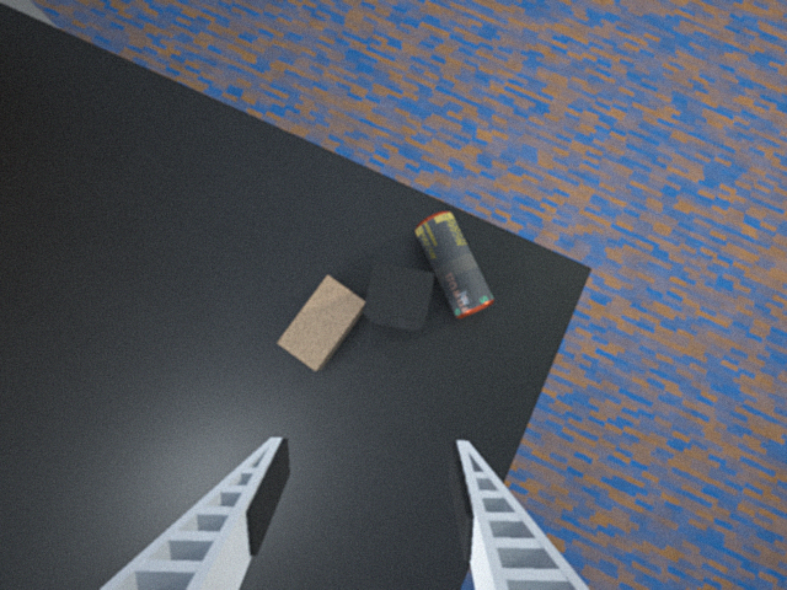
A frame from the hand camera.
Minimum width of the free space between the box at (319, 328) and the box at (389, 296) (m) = 0.009 meters
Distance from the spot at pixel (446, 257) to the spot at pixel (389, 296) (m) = 0.143 meters
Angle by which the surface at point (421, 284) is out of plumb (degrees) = 90 degrees
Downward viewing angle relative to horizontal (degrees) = 82 degrees
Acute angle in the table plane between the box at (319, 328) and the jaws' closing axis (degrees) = 56 degrees
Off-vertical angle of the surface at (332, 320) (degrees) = 90 degrees
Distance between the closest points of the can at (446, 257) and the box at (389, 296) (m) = 0.025 meters
